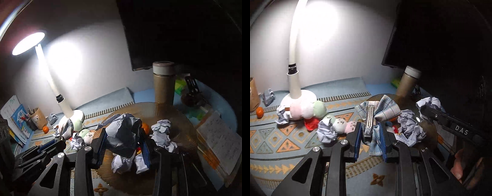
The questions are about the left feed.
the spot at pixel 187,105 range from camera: 345 mm
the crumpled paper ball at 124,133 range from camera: 98 mm
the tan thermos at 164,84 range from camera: 245 mm
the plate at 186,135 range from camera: 192 mm
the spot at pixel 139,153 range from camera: 196 mm
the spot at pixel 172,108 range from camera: 257 mm
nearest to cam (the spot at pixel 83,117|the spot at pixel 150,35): the spot at pixel 150,35
